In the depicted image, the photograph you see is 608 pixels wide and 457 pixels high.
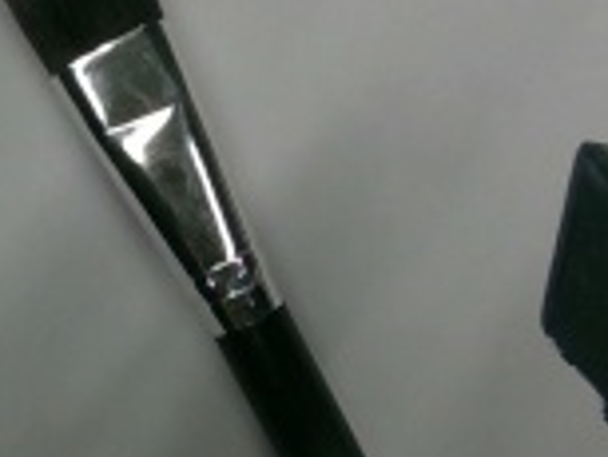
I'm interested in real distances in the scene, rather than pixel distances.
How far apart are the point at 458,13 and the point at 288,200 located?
4.0cm

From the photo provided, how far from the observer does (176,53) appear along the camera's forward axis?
133mm

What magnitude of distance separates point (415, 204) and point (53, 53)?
0.202 ft

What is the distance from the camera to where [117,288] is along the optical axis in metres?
0.133

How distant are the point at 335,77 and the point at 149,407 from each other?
0.060m

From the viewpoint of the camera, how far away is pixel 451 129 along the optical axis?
14.2 centimetres

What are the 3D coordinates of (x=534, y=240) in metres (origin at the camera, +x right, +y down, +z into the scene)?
(0.036, 0.002, 0.146)

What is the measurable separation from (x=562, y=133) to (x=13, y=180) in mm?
87

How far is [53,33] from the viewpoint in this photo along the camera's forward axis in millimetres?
127

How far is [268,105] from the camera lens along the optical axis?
0.137 m

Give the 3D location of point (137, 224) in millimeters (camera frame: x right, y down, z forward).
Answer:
(-27, -1, 134)

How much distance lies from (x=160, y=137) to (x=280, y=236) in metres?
0.024

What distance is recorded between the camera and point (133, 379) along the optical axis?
0.135 metres

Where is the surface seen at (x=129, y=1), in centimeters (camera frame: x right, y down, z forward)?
(-2.7, -3.5, 13.0)

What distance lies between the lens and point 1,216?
0.129 m

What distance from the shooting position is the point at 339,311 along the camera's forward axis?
0.462ft

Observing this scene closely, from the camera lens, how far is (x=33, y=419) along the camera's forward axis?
13.2 cm
